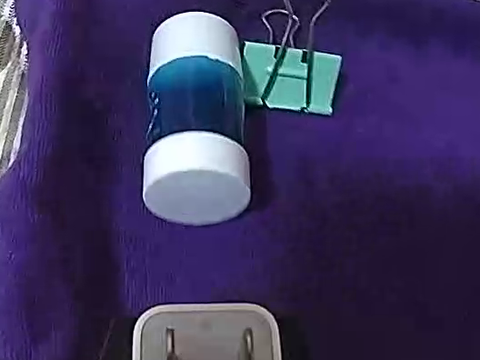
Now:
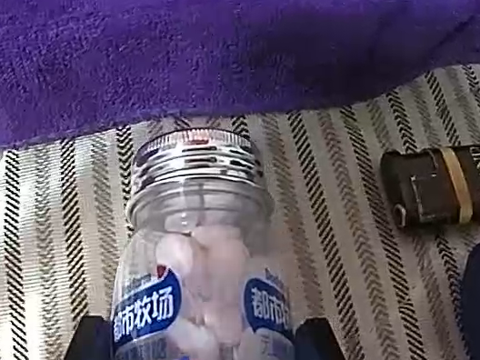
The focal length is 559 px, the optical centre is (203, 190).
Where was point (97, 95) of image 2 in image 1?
out of view
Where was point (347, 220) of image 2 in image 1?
out of view
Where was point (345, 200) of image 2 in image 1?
out of view
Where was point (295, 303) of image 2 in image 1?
out of view
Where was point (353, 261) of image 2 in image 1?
out of view
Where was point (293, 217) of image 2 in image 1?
out of view
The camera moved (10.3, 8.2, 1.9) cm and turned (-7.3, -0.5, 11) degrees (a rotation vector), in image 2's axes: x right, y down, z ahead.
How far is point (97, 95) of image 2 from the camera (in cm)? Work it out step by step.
Match in image 1: out of view, so can't triangulate
Depth ≈ 13.6 cm
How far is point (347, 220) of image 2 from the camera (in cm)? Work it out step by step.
Match in image 1: out of view, so can't triangulate
Depth ≈ 14.2 cm
